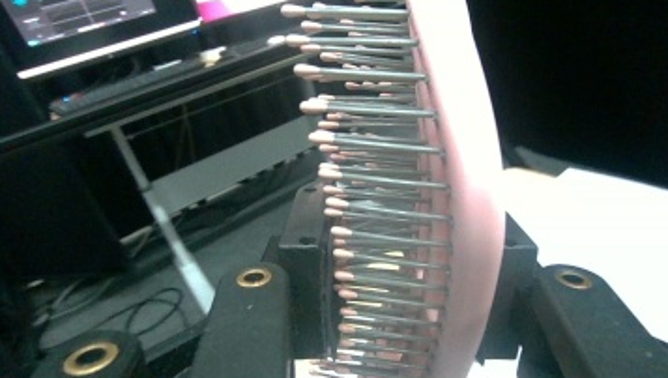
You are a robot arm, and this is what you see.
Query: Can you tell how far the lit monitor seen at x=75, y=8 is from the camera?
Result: Somewhere near 126.4 cm.
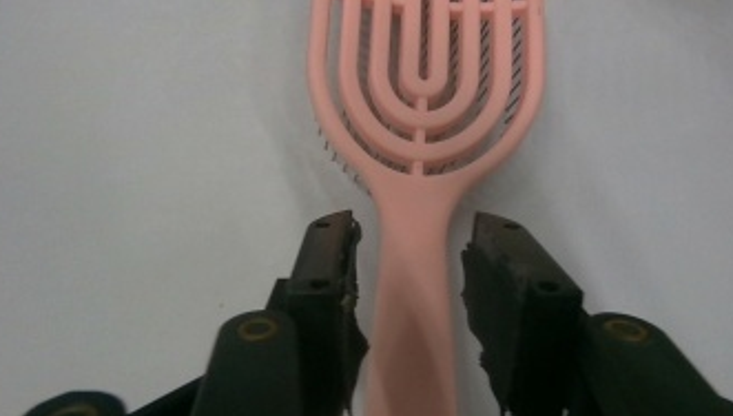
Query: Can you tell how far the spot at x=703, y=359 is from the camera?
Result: Somewhere near 16.3 cm.
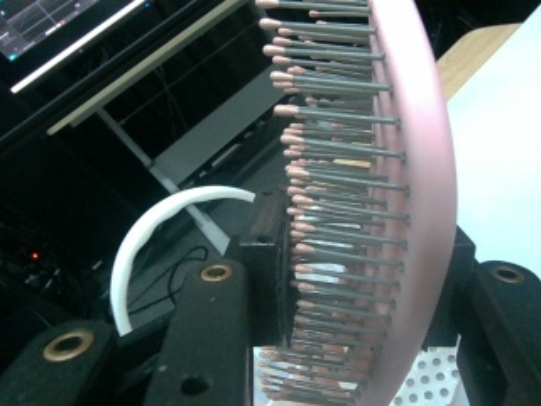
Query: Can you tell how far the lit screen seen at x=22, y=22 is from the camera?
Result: Somewhere near 124.5 cm.
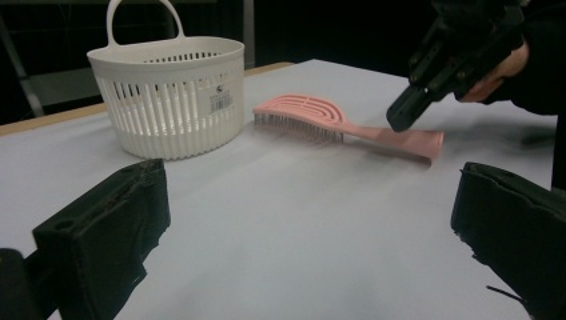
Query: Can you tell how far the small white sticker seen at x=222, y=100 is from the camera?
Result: Somewhere near 30.3 cm.
